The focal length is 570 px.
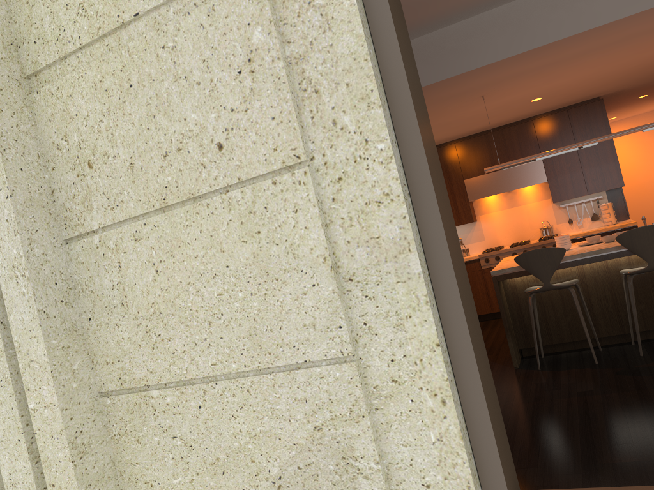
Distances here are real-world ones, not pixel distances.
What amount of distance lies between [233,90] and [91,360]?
1044mm

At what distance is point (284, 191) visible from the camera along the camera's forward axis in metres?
1.55

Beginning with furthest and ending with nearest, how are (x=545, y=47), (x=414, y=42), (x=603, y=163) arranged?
(x=603, y=163) → (x=414, y=42) → (x=545, y=47)

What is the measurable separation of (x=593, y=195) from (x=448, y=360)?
720 cm

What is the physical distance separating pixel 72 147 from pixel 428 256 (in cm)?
123

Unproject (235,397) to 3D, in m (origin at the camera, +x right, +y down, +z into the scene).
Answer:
(-0.27, 0.45, 1.68)

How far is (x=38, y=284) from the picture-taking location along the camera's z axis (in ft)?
5.97

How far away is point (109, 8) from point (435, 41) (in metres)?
3.44

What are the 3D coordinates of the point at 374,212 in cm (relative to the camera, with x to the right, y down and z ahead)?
(12, -9, 147)

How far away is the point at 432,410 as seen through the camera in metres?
1.45

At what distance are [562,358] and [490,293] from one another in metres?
2.67

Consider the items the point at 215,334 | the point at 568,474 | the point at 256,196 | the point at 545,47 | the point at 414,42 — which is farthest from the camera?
the point at 414,42

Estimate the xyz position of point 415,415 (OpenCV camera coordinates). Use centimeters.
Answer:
(23, 44, 147)

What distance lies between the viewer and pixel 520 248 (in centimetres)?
754

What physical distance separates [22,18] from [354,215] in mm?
1377

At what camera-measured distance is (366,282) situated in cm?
150

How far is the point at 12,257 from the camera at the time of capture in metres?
1.82

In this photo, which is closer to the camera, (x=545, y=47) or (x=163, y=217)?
(x=163, y=217)

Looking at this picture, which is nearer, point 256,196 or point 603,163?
point 256,196

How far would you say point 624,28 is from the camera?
443cm

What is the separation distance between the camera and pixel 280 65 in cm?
152

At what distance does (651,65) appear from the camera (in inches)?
242

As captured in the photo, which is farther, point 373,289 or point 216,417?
point 216,417
